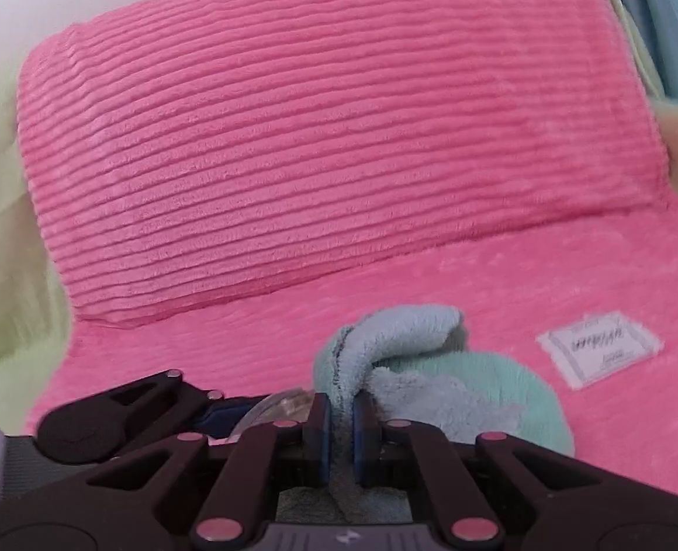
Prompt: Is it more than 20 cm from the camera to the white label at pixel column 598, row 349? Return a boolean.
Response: true

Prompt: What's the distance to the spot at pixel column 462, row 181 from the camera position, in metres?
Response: Looks like 0.466 m.

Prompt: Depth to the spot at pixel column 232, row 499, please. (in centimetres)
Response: Approximately 6.2 cm.

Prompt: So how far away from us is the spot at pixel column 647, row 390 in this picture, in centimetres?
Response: Close to 21.4 cm.

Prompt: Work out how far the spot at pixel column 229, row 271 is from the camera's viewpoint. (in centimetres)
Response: Approximately 48.0 cm.

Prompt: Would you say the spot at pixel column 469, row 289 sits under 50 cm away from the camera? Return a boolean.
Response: true

